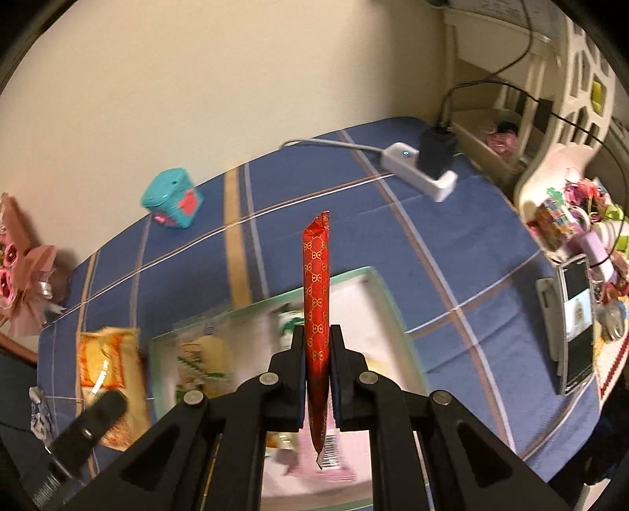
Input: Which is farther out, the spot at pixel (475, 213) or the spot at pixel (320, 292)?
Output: the spot at pixel (475, 213)
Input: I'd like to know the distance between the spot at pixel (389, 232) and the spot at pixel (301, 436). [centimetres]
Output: 25.0 cm
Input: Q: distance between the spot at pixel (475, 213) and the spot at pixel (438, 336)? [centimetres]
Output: 19.0 cm
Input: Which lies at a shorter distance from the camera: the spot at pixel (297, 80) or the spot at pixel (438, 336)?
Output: the spot at pixel (438, 336)
